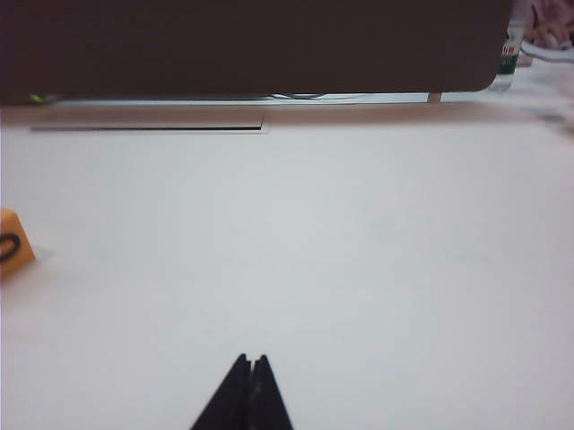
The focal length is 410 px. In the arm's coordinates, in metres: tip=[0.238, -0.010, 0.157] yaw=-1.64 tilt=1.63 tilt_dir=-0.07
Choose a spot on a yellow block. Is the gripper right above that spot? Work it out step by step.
Yellow block: pixel (12, 248)
Going straight down, the gripper lands: below the image
Gap right in the image ≈ -0.239 m
Gap up in the image ≈ 0.222 m
Image right, in the arm's axes = (cos(yaw), sin(yaw)) = (cos(-1.64), sin(-1.64)) = (-0.069, -0.998)
Image up, in the arm's axes = (-sin(yaw), cos(yaw)) = (0.998, -0.069)
Move = gap right × image right + gap up × image up = -0.239 × (-0.069, -0.998) + 0.222 × (0.998, -0.069) = (0.238, 0.223) m
Target = tip + move = (0.238, -0.010) + (0.238, 0.223) = (0.476, 0.213) m
Length of the move = √(0.238² + 0.223²) = 0.326 m
Lined up (within 0.02 m)? 0.326 ≥ 0.02, so no
